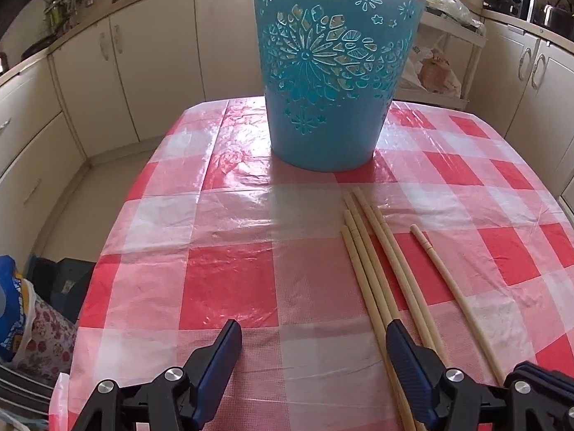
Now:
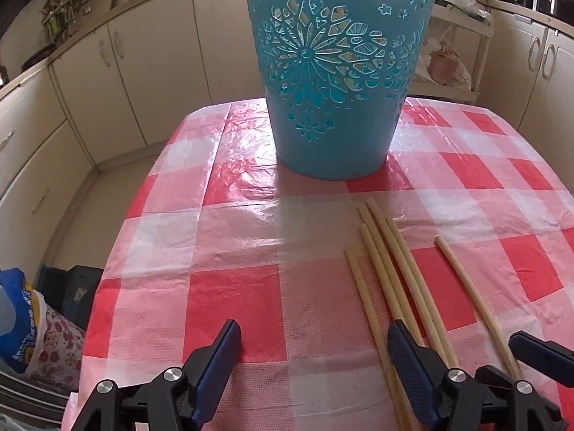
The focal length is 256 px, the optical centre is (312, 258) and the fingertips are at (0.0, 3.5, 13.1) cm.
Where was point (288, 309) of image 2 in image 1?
[281, 280]
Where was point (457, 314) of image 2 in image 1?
[436, 291]
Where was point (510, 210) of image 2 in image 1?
[490, 205]
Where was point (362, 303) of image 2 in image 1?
[350, 277]
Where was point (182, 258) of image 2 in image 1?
[182, 236]
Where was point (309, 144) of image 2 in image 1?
[302, 137]
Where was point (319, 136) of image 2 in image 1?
[312, 130]
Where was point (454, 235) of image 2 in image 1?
[434, 223]
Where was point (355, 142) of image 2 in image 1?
[344, 137]
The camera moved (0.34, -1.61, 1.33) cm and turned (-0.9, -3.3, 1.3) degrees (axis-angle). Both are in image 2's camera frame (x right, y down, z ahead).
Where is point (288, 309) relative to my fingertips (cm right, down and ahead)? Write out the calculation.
Same point in image 1: (281, 280)
Lens distortion: small
With the camera's turn undone = (281, 280) rotated by (0.9, 3.3, -1.3) degrees = (296, 276)
Shift in y = 276 - 309 = -33 px
Pixels from centre = 276 - 258 = 18 px
Depth = (focal length * move down - pixels from centre * move ahead) / shift = (256 * (-1.61) - 18 * 1.33) / (-33) = (-412.16 - 23.94) / (-33) = -436.1 / (-33) = 13.2 cm
Right of the camera = (x - centre x) * depth / focal length = (288 - 312) * 13.2 / 256 = -1.2 cm
Down from the camera = (y - centre y) * depth / focal length = (309 - 258) * 13.2 / 256 = 2.6 cm
From the fingertips = (right, down, depth) - fingertips = (-1.2, 2.6, 13.2) - (0.0, 3.5, 13.1) = (-1.2, -0.9, 0.1) cm
If I closed now, would that point be between the fingertips? yes
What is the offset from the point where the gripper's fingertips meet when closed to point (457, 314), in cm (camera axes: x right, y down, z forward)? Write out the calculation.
Same point in image 1: (436, 291)
Lens distortion: too large to triangulate
Depth ≈ 12.9 cm
Right of the camera ≈ 8.5 cm
Down from the camera ≈ 3.3 cm
From the fingertips = (right, down, depth) - fingertips = (8.5, 3.3, 12.9) - (0.0, 3.5, 13.1) = (8.5, -0.2, -0.2) cm
If I closed now, would that point be between the fingertips? no
